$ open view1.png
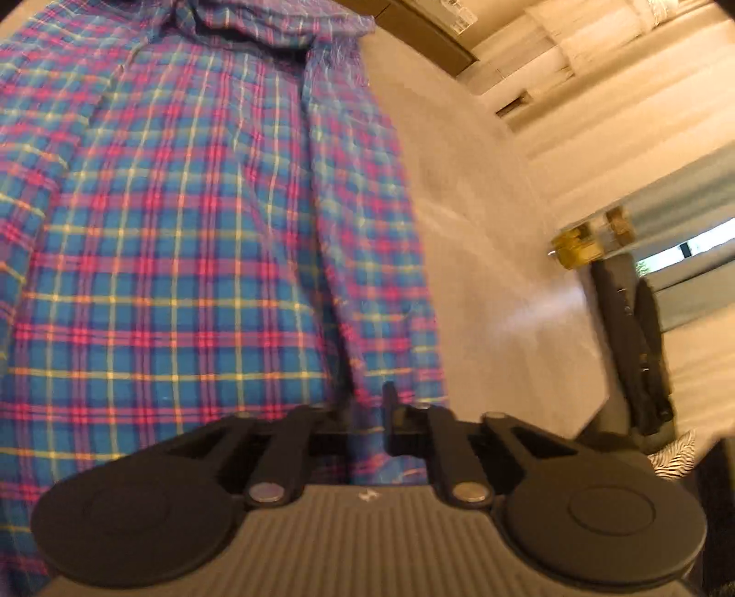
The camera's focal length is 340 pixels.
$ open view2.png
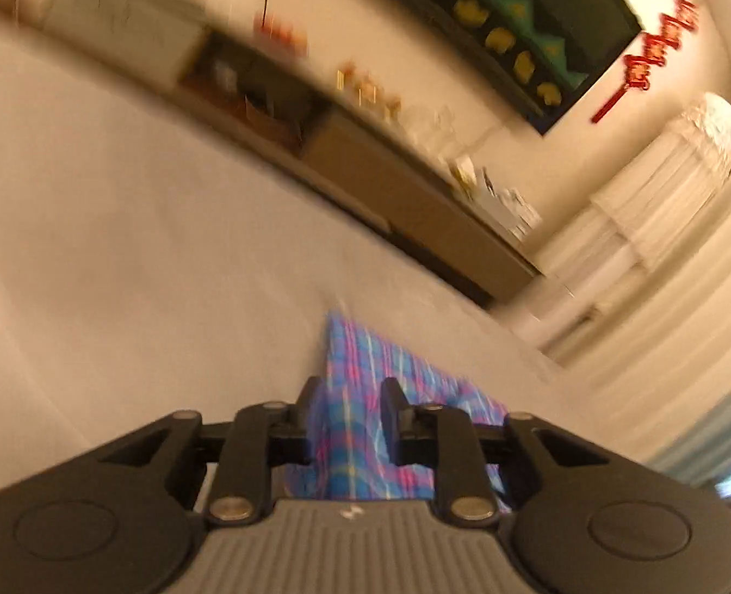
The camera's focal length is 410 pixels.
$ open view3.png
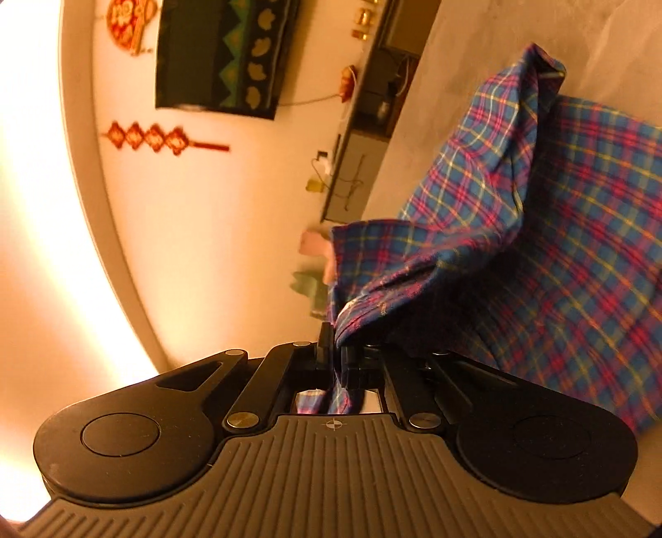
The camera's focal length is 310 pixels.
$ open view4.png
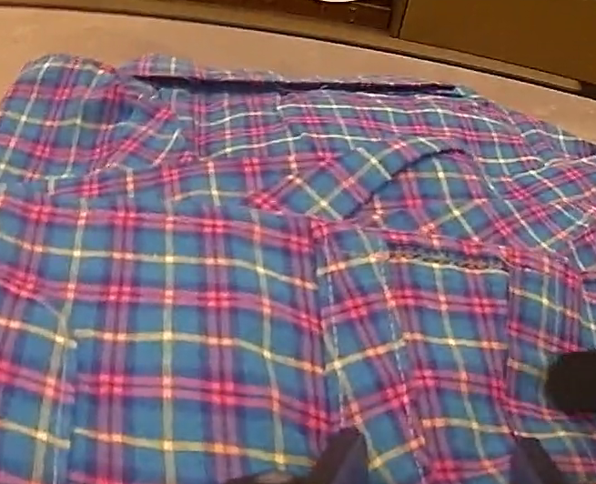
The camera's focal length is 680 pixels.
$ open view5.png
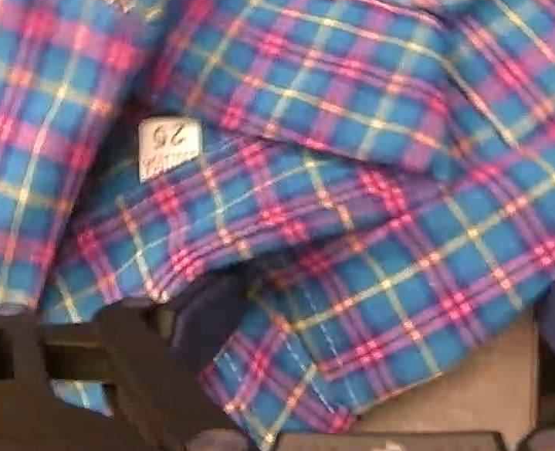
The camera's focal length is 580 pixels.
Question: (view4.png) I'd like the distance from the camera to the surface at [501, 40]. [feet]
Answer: 4.4 ft

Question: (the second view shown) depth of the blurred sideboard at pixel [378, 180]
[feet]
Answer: 4.5 ft

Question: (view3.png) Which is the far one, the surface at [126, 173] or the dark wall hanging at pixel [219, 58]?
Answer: the surface at [126, 173]

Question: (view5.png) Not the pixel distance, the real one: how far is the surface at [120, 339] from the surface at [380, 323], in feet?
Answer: 0.3 ft

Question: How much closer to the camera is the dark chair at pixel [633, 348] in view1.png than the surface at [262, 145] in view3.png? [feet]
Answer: 3.0 ft

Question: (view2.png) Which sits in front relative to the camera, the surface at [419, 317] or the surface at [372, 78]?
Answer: the surface at [419, 317]

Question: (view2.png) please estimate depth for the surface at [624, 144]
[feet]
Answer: 5.7 ft

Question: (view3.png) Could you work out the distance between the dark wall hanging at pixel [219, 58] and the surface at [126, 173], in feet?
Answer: 4.3 ft

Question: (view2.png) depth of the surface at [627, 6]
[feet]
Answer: 3.8 ft

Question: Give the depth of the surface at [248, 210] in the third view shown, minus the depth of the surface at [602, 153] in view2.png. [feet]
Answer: 2.0 ft

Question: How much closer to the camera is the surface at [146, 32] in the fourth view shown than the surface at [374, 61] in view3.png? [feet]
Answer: 3.4 ft

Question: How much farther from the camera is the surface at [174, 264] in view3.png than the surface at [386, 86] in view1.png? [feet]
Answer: 8.2 ft

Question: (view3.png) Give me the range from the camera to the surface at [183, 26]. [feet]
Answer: 3.9 ft

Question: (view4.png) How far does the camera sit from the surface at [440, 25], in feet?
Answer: 4.4 ft

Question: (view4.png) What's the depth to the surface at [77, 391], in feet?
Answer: 0.5 ft

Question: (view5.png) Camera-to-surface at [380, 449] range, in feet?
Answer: 0.2 ft

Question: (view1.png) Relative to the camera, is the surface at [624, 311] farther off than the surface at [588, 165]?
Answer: no

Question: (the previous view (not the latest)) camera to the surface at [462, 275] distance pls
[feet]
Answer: 0.7 ft

